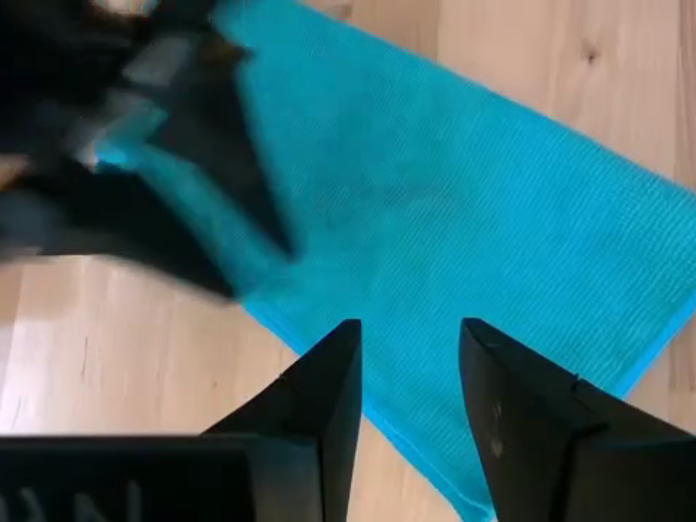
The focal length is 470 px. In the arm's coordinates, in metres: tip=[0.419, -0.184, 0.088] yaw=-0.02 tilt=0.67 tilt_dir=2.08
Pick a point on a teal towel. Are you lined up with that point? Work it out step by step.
Teal towel: at (469, 215)
Spot straight below the gripper: (473, 357)
Gap right in the picture ≈ 0.002 m
Gap up in the picture ≈ 0.059 m
Picture right, in the arm's axes = (cos(yaw), sin(yaw)) = (cos(-0.02), sin(-0.02)) = (1.000, -0.020)
Picture up, in the arm's axes = (-sin(yaw), cos(yaw)) = (0.020, 1.000)
Move = gap right × picture right + gap up × picture up = 0.002 × (1.000, -0.020) + 0.059 × (0.020, 1.000) = (0.003, 0.059) m
New position = tip + move = (0.419, -0.184) + (0.003, 0.059) = (0.422, -0.125) m
Length of the move = √(0.003² + 0.059²) = 0.059 m
Lined up (within 0.02 m)? 0.059 ≥ 0.02, so no
